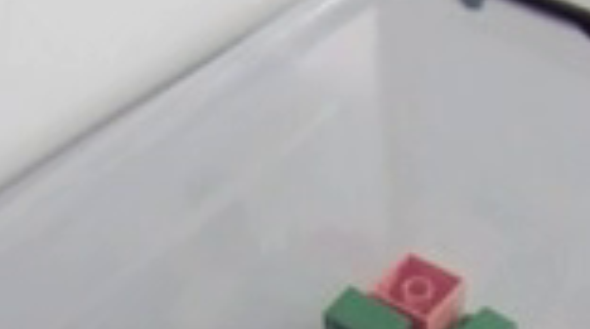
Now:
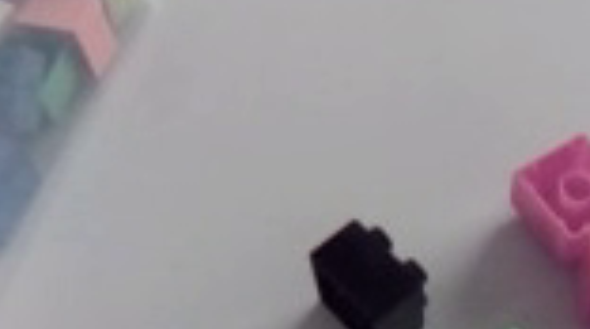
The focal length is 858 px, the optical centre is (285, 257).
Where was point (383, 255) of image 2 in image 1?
out of view
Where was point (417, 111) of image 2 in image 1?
out of view
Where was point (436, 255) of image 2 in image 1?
out of view
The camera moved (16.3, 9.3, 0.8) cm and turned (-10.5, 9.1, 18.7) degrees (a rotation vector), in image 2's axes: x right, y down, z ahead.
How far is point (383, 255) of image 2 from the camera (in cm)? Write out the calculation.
In image 1: out of view, so can't triangulate
Depth by eye ≈ 25.7 cm
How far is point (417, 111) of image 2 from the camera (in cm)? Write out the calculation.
In image 1: out of view, so can't triangulate
Depth by eye ≈ 32.0 cm
